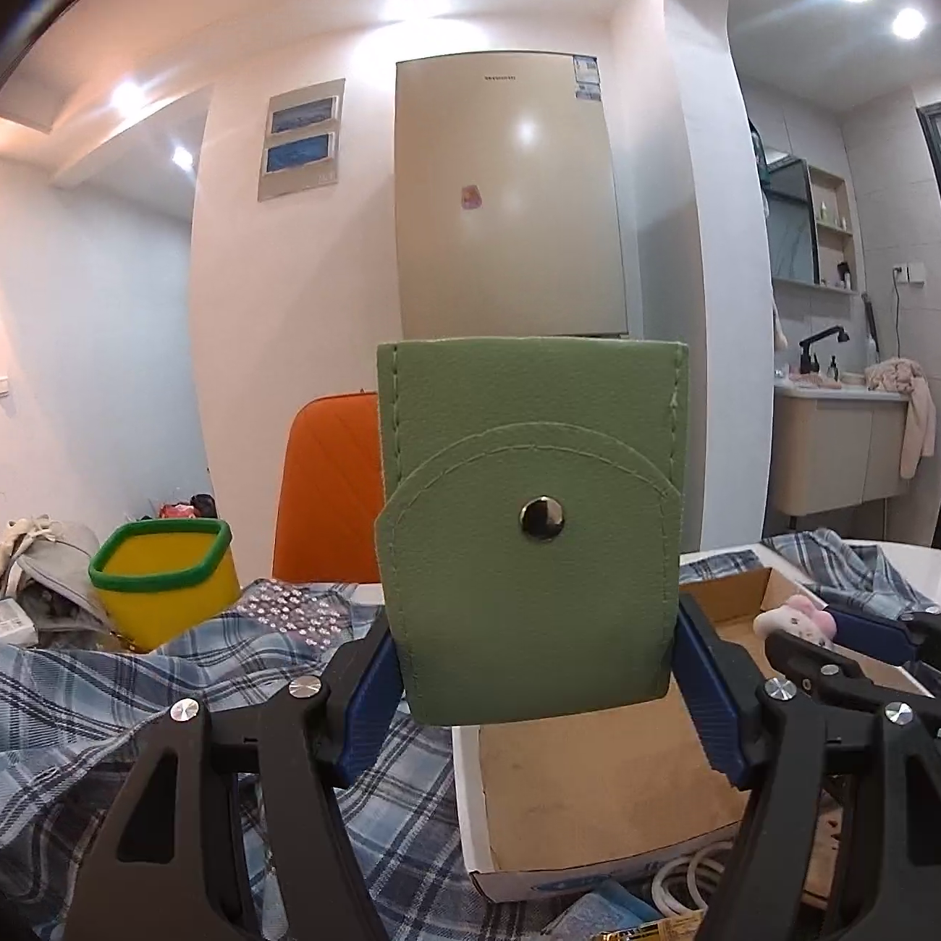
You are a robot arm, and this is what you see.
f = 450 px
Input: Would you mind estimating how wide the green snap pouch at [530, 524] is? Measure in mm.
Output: About 68 mm
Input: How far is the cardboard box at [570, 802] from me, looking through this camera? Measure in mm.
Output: About 181 mm
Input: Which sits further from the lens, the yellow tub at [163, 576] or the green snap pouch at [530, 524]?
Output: The yellow tub
